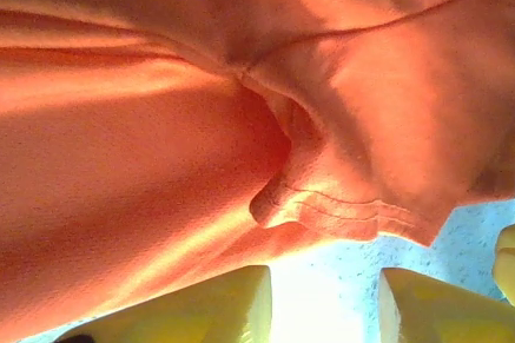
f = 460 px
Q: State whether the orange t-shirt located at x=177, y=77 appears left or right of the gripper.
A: Left
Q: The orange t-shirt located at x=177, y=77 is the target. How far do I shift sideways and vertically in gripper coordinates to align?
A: Left: 0.044 metres and up: 0.023 metres
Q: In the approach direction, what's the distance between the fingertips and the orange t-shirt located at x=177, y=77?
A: About 0.060 metres
